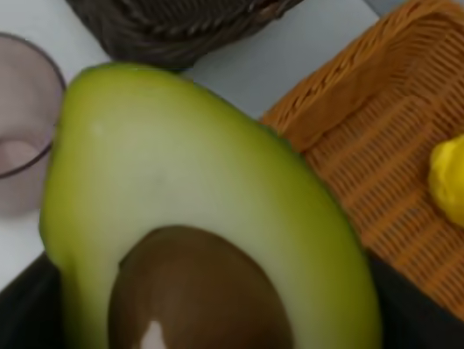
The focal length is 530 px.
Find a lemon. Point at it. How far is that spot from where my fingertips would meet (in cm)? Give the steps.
Where the fingertips would meet: pixel (213, 277), depth ≈ 12.0 cm
Lemon: pixel (454, 182), depth ≈ 31.9 cm
Forward = object depth - fingertip depth = 31.9 - 12.0 = 19.9 cm
Right of the fingertips ≈ 15.2 cm
Down from the fingertips ≈ -0.6 cm
Distance = √(forward² + right² + down²) = √(19.9² + 15.2² + (-0.6)²) = 25.0 cm
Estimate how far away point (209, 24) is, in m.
0.258
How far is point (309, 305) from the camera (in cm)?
8.5
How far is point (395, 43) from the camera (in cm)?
33.3
